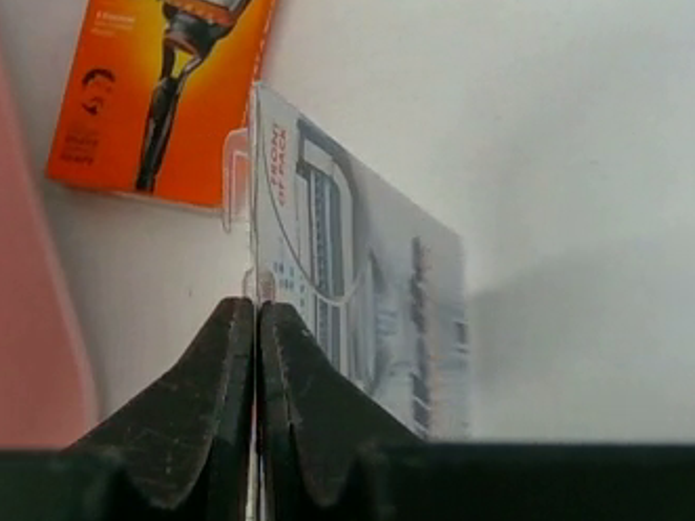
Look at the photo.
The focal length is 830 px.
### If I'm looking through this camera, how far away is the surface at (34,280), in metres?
Around 0.407 m.

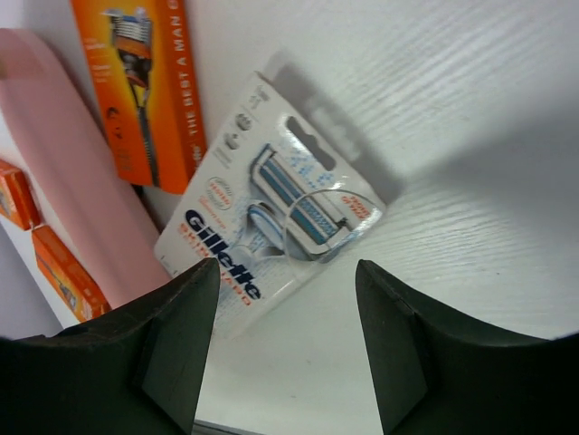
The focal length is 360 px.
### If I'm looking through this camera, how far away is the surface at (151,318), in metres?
Around 0.083 m.

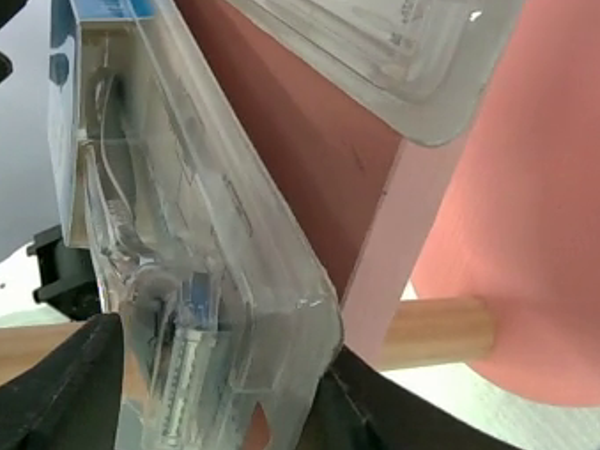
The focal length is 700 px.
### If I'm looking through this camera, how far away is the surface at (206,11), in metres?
Around 0.193 m.

